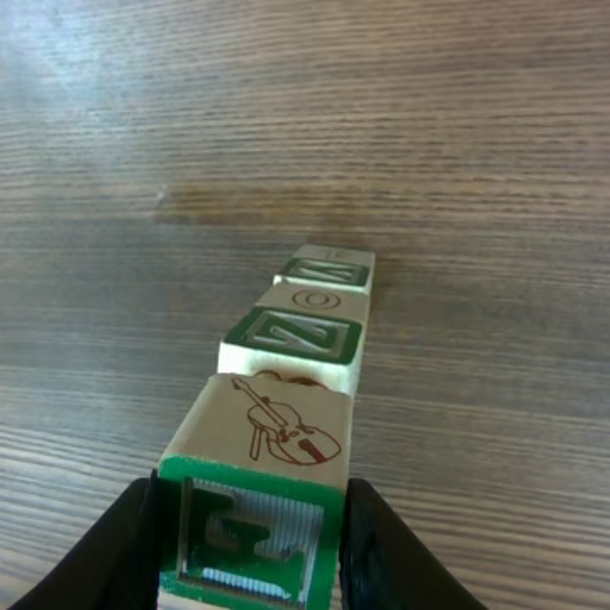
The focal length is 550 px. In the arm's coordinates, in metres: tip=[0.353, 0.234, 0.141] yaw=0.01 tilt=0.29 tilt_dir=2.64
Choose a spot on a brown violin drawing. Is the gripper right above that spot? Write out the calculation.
Brown violin drawing: at (300, 443)
Going straight down, the gripper lands at: (251, 505)
Error right in the image: about 0.008 m
Error up in the image: about 0.011 m
Image right, in the arm's axes = (cos(yaw), sin(yaw)) = (cos(0.01), sin(0.01)) = (1.000, 0.010)
Image up, in the arm's axes = (-sin(yaw), cos(yaw)) = (-0.010, 1.000)
Move = error right * image right + error up * image up = 0.008 * (1.000, 0.010) + 0.011 * (-0.010, 1.000) = (0.008, 0.011) m
New position = tip + move = (0.353, 0.234) + (0.008, 0.011) = (0.361, 0.245) m
Length of the move = sqrt(0.008^2 + 0.011^2) = 0.014 m
Lined up (within 0.02 m)? 0.014 < 0.02, so yes
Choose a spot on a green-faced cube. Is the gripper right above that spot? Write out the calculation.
Green-faced cube: at (255, 456)
Going straight down, the gripper lands at: (251, 505)
Error right in the image: about 0.001 m
Error up in the image: about 0.011 m
Image right, in the arm's axes = (cos(yaw), sin(yaw)) = (cos(0.01), sin(0.01)) = (1.000, 0.010)
Image up, in the arm's axes = (-sin(yaw), cos(yaw)) = (-0.010, 1.000)
Move = error right * image right + error up * image up = 0.001 * (1.000, 0.010) + 0.011 * (-0.010, 1.000) = (0.001, 0.011) m
New position = tip + move = (0.353, 0.234) + (0.001, 0.011) = (0.354, 0.245) m
Length of the move = sqrt(0.001^2 + 0.011^2) = 0.011 m
Lined up (within 0.02 m)? 0.011 < 0.02, so yes
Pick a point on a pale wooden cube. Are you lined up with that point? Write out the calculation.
Pale wooden cube: at (322, 265)
Going straight down, the gripper lands at: (251, 505)
Error right in the image: about -0.005 m, ignoring height (the point only appears right of the landing spot because of the viewpoint)
Error up in the image: about 0.017 m
Image right, in the arm's axes = (cos(yaw), sin(yaw)) = (cos(0.01), sin(0.01)) = (1.000, 0.010)
Image up, in the arm's axes = (-sin(yaw), cos(yaw)) = (-0.010, 1.000)
Move = error right * image right + error up * image up = -0.005 * (1.000, 0.010) + 0.017 * (-0.010, 1.000) = (-0.005, 0.017) m
New position = tip + move = (0.353, 0.234) + (-0.005, 0.017) = (0.348, 0.251) m
Length of the move = sqrt((-0.005)^2 + 0.017^2) = 0.018 m
Lined up (within 0.02 m)? 0.018 < 0.02, so yes
